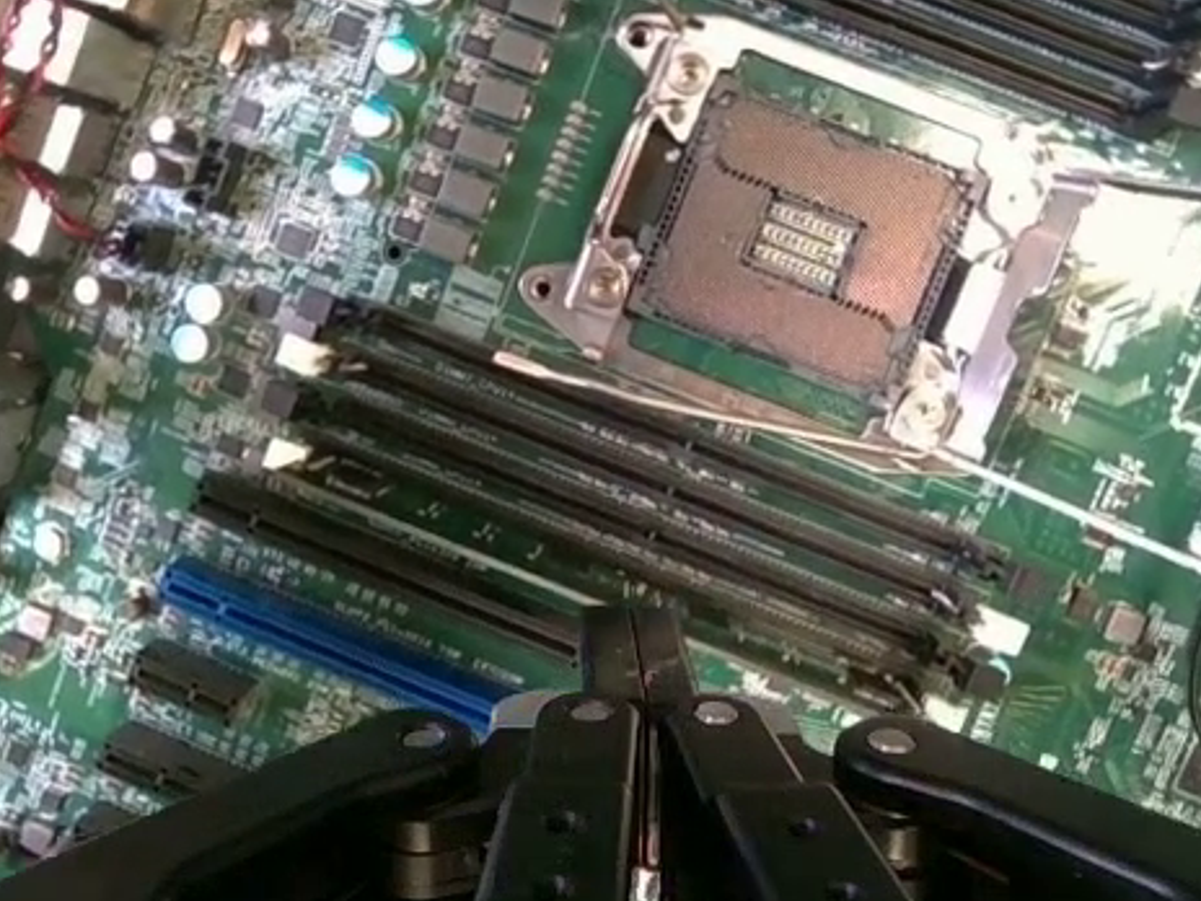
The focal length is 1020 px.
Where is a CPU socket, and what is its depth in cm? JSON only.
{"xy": [788, 223], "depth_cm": 21.1}
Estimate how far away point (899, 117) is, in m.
0.209
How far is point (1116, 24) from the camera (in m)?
0.203
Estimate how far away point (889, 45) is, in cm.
20.8
